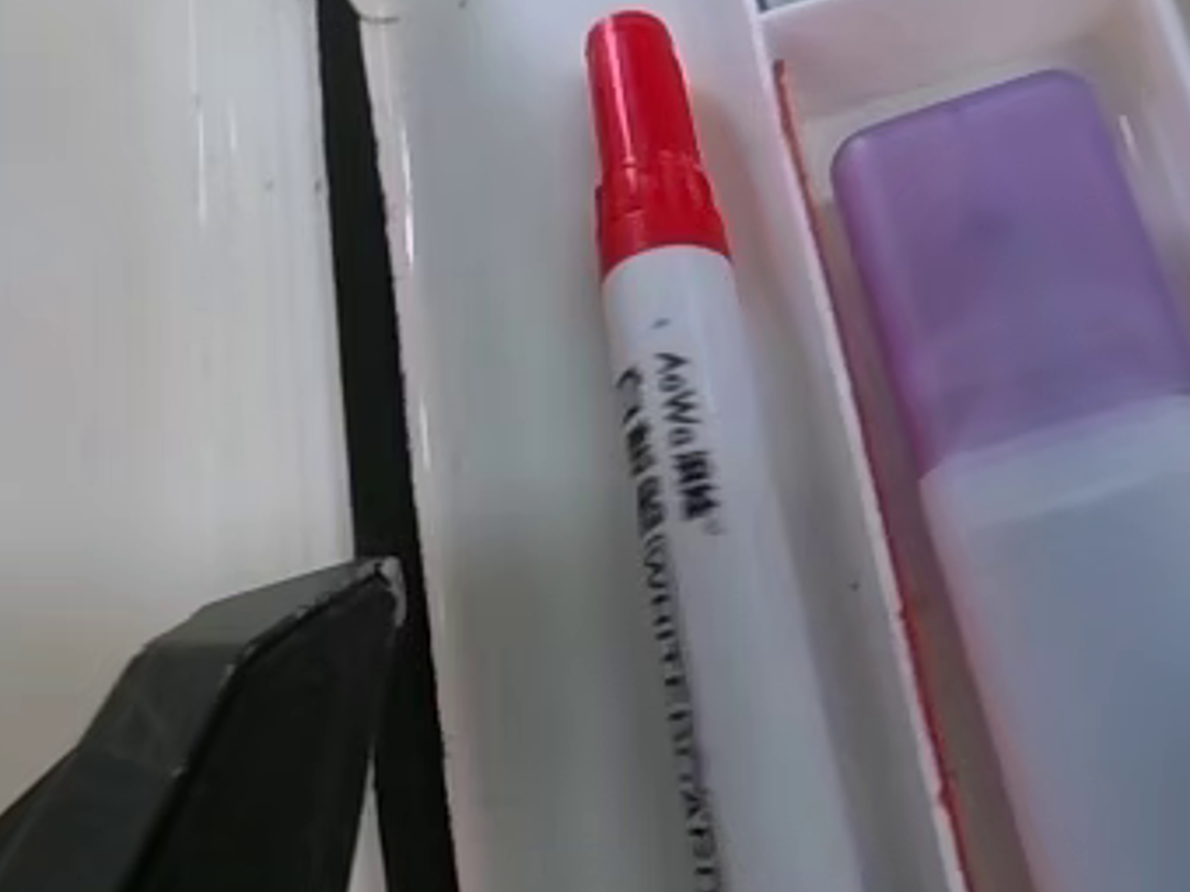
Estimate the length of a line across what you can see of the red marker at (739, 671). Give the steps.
Actual span ≈ 1.4 cm
Edges: (665, 687), (809, 658)
Span in pixels = √((809 − 665)² + (687 − 658)²) = 147 px
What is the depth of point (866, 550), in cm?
13.6
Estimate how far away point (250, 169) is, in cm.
15.3
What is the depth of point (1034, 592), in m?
0.121
